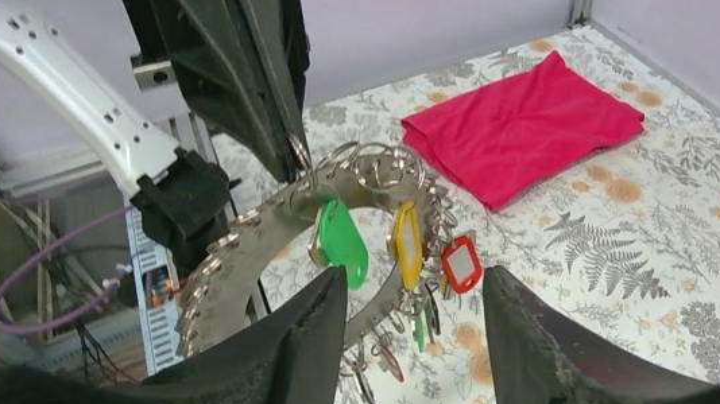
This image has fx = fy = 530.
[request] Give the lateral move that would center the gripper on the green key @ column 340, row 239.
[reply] 30mm left
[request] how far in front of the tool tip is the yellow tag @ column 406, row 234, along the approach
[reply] 60mm
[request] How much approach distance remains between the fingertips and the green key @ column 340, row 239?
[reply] 44mm
